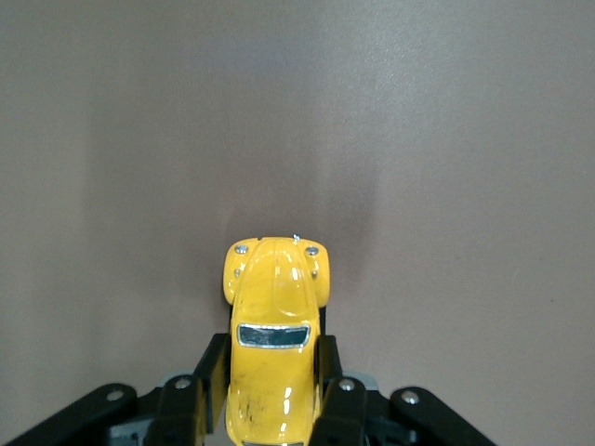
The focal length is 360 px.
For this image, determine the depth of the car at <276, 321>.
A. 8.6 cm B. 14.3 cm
B
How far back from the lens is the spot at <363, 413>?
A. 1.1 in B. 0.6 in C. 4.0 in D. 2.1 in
C
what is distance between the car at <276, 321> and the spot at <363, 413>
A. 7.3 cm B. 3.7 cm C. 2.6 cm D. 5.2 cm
D
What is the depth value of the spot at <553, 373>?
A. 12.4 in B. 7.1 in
B
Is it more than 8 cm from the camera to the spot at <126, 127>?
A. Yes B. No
A
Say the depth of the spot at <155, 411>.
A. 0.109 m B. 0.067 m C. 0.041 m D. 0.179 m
A
